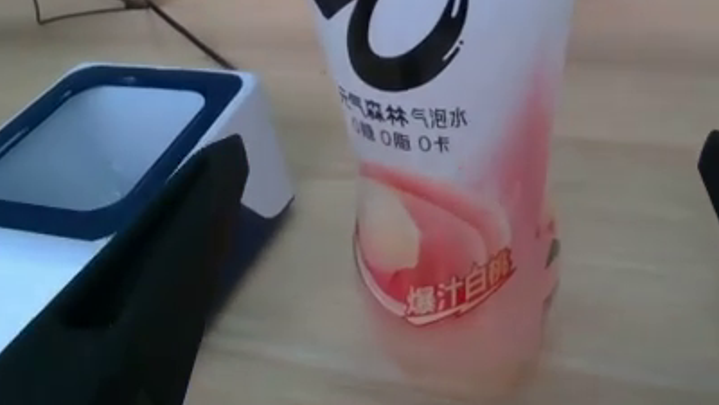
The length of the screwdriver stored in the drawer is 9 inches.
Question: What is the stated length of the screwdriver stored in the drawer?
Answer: The stated length of the screwdriver is 9 inches.

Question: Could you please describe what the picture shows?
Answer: A pink-and-white drink bottle with Chinese lettering stands on a light wood-toned surface beside a white device with a dark blue rim, with dark gripper fingers at the edges.

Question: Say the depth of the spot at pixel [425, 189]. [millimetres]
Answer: 143

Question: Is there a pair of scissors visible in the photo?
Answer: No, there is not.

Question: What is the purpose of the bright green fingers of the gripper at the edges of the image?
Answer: The gripper fingers are black, not bright green, and they are presumably for grasping objects.

